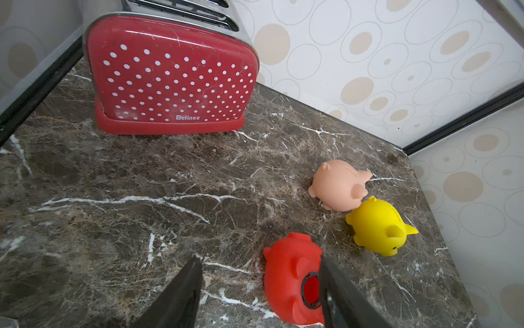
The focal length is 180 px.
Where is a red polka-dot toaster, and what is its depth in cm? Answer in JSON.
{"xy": [173, 59], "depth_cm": 25.1}
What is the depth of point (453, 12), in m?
0.46
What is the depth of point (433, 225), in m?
0.64
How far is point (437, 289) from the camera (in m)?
0.51
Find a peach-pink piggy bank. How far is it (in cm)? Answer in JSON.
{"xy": [339, 182], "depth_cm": 39.9}
